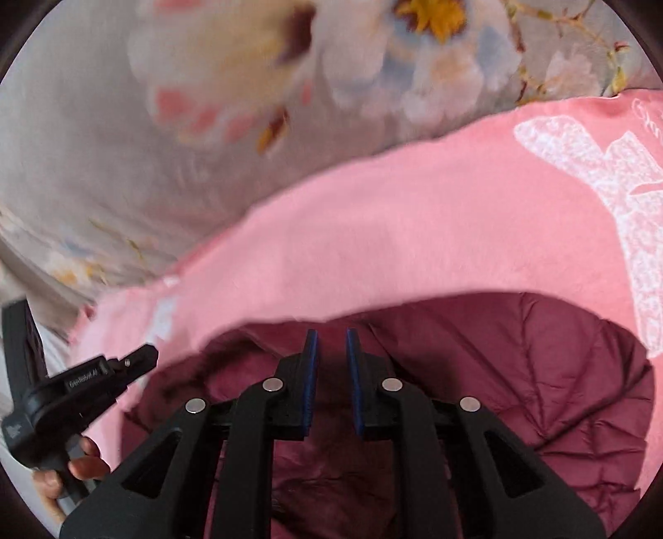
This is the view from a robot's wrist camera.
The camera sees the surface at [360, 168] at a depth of 267 millimetres.
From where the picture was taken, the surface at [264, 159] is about 242 millimetres away.
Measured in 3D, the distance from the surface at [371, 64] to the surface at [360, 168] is 120 millimetres.
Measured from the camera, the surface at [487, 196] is 179 millimetres away.
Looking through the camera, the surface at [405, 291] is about 169 millimetres away.
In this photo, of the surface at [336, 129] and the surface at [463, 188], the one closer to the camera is the surface at [463, 188].
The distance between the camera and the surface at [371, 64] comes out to 167 millimetres.
